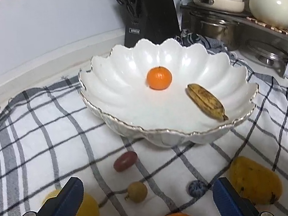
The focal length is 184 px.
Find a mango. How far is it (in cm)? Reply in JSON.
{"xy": [254, 180], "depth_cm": 17.5}
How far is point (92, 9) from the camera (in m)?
0.40
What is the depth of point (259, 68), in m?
0.46
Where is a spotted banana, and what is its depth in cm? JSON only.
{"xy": [206, 101], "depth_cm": 27.7}
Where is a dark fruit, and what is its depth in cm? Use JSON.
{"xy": [195, 188], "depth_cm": 19.5}
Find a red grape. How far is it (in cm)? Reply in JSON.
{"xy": [125, 161], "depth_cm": 22.3}
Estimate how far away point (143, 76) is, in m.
0.37
